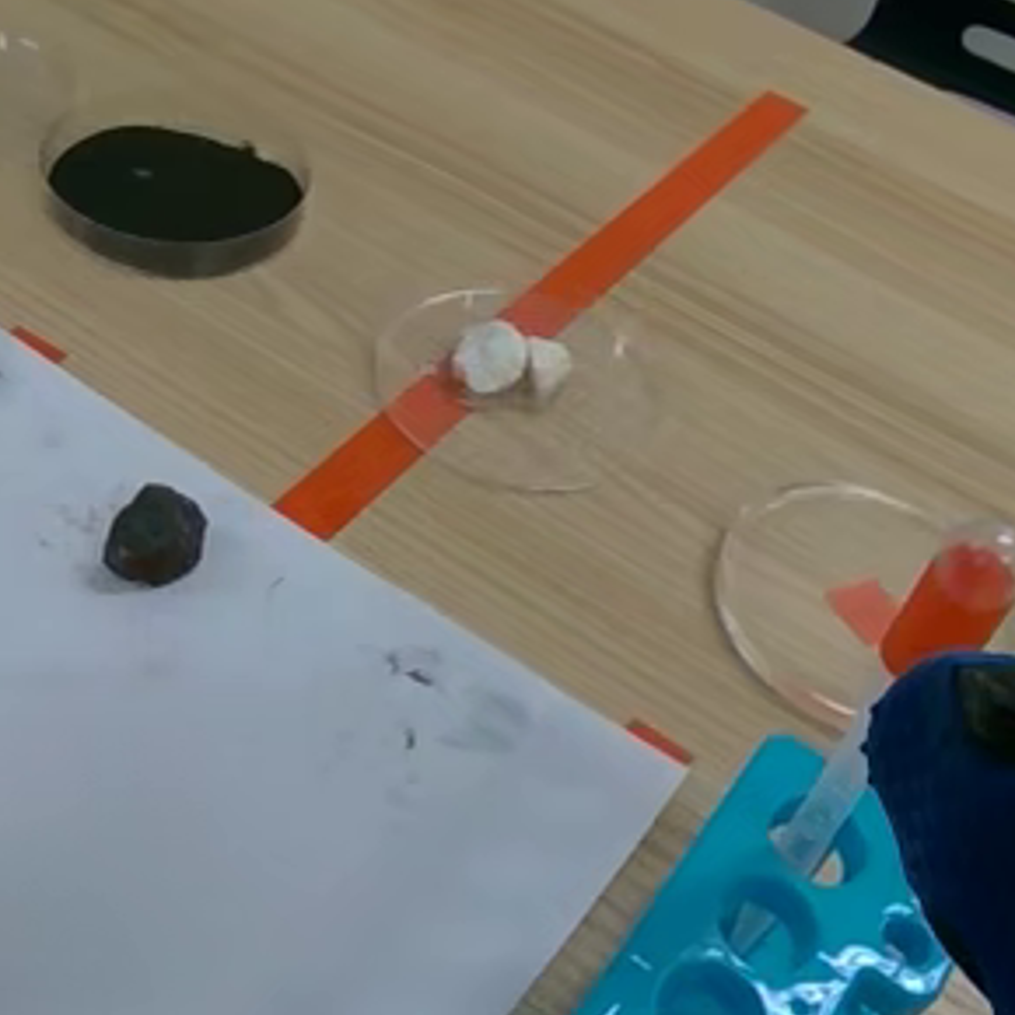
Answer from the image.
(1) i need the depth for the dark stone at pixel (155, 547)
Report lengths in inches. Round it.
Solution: 14
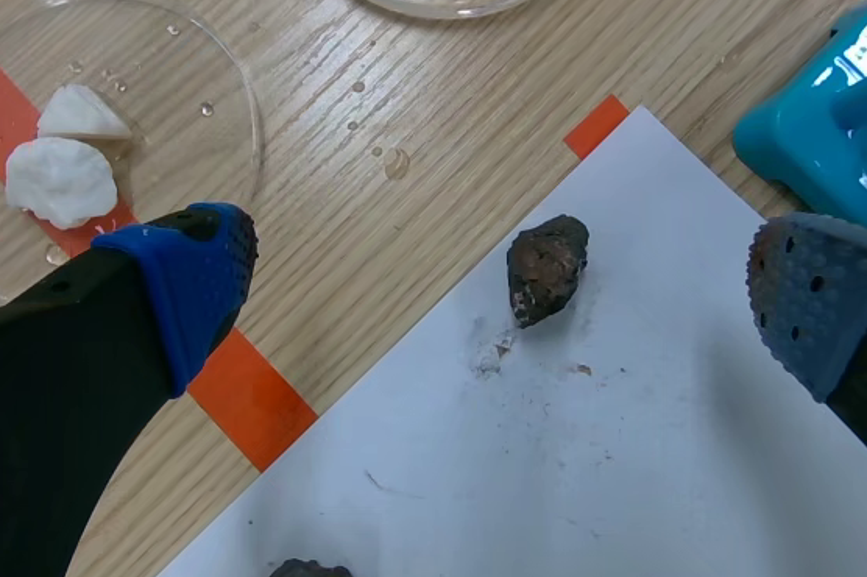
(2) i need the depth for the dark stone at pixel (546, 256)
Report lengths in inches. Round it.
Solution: 6
